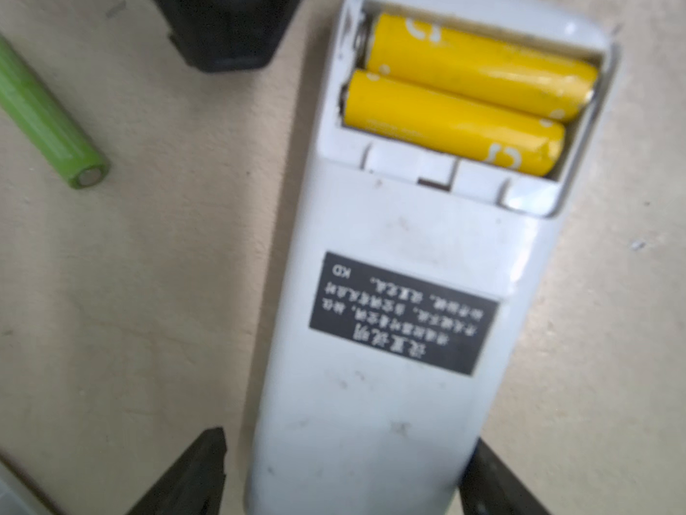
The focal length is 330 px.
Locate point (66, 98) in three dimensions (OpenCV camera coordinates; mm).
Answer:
(-63, -34, 73)

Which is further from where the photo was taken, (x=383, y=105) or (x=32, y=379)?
(x=32, y=379)

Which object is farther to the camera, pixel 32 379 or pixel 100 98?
pixel 32 379

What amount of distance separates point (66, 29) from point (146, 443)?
0.099 meters

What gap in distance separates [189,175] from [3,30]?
0.163 ft

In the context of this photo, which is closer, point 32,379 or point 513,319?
point 513,319

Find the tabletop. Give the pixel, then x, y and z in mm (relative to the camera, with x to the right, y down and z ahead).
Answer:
(645, 383), at (70, 27, 77)

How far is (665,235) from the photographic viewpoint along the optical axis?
6.9 cm

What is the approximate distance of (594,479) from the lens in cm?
8.4

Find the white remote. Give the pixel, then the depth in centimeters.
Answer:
(393, 383), 7.1 centimeters

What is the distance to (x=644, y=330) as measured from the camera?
0.074 meters

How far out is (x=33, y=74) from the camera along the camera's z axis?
0.073 metres

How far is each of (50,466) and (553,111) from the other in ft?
0.520

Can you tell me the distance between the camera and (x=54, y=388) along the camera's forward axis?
92 millimetres

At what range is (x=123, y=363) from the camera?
0.289 feet

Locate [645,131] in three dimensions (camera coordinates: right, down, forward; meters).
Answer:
(0.059, -0.023, 0.065)

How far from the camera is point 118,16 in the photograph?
69 millimetres

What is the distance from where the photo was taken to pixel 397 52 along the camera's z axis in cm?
6.1

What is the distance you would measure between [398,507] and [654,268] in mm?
76
